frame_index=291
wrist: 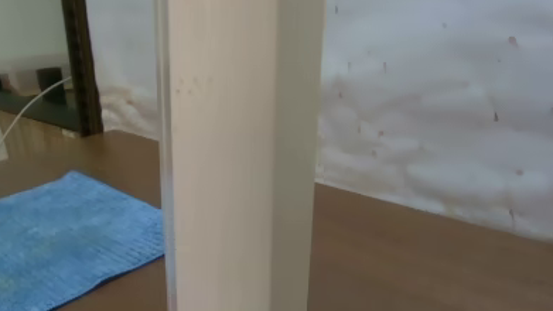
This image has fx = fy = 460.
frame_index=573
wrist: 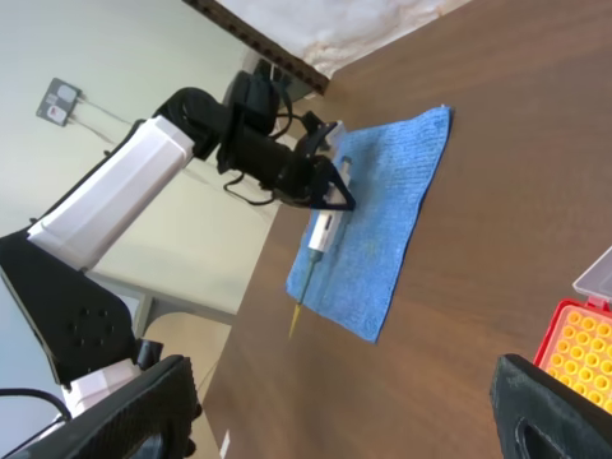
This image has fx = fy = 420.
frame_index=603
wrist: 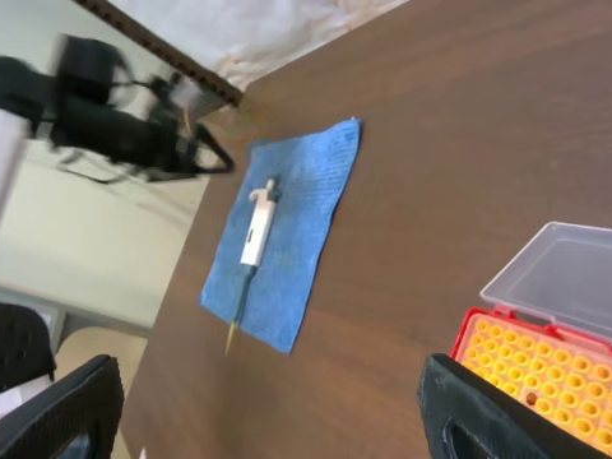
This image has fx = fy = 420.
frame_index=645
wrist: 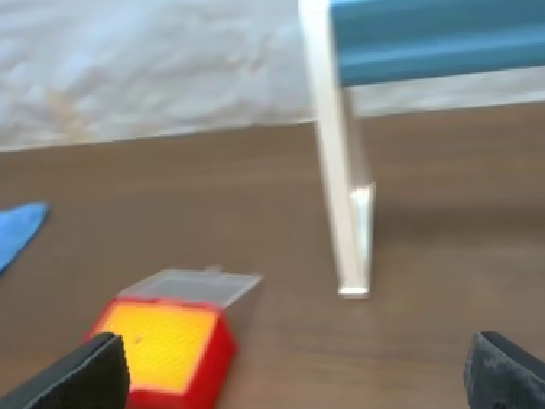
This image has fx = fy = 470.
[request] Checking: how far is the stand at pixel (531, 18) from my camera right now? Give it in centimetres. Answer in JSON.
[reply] {"result_cm": 32.3}
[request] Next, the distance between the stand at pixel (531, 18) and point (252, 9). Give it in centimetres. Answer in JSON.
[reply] {"result_cm": 41.8}
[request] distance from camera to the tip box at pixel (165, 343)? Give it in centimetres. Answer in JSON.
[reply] {"result_cm": 42.5}
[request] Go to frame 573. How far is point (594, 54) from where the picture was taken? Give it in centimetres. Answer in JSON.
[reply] {"result_cm": 35.6}
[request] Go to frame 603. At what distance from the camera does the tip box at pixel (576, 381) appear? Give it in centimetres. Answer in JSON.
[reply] {"result_cm": 22.0}
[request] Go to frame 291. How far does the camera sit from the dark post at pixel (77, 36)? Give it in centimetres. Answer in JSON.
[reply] {"result_cm": 89.6}
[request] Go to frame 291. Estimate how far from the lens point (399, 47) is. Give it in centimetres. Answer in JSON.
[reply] {"result_cm": 51.2}
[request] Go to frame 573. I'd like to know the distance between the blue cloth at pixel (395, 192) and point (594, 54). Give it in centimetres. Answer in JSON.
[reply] {"result_cm": 26.6}
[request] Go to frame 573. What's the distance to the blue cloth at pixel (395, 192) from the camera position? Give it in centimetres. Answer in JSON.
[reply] {"result_cm": 55.4}
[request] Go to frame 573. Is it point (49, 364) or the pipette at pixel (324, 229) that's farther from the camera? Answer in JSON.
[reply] {"result": "pipette at pixel (324, 229)"}
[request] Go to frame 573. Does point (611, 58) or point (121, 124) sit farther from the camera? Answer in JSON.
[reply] {"result": "point (121, 124)"}
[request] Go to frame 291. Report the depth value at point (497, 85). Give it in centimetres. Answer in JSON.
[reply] {"result_cm": 45.9}
